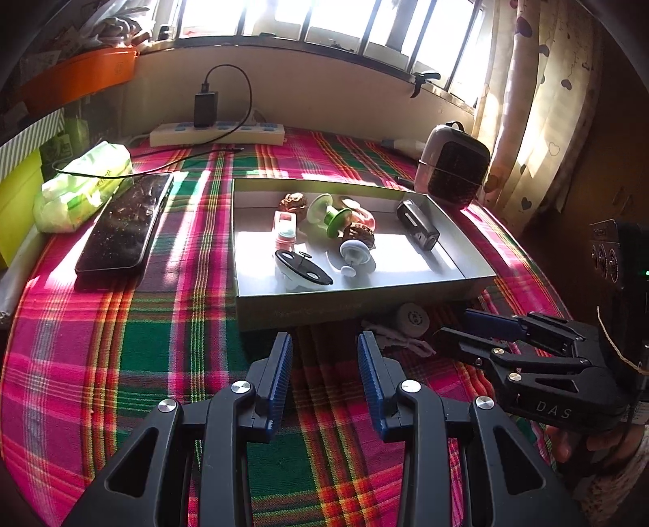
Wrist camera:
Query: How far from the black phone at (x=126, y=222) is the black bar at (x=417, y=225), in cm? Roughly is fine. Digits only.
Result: 31
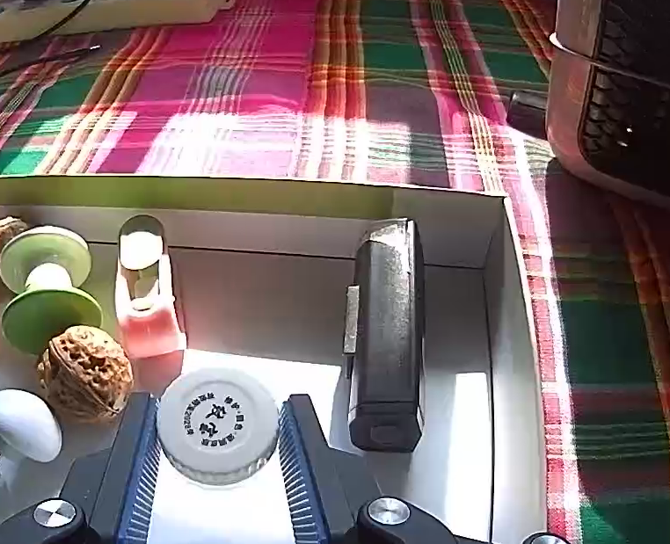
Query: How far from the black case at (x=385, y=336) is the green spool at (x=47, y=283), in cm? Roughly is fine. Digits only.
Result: 11
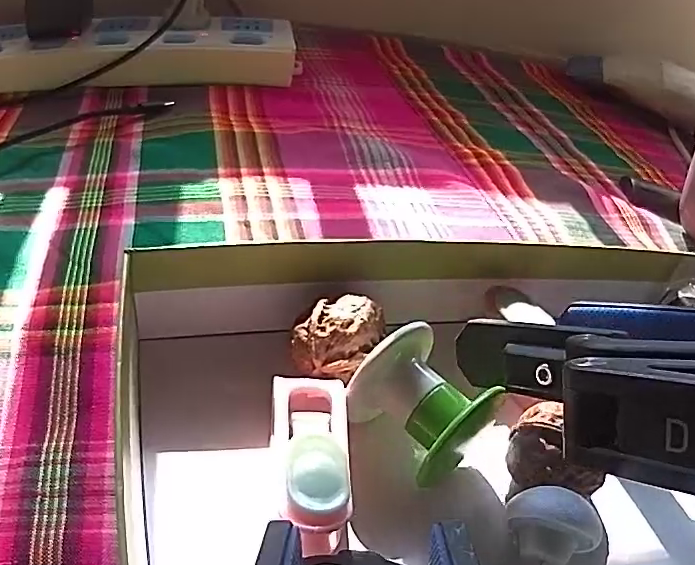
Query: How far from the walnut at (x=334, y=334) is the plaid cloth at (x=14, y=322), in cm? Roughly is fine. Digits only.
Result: 11
